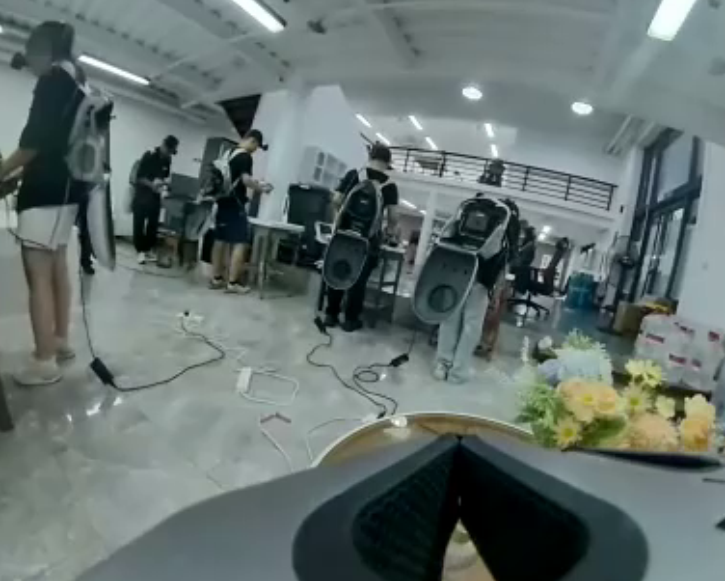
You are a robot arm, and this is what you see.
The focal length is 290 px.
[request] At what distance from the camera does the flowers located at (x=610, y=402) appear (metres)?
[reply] About 0.19 meters
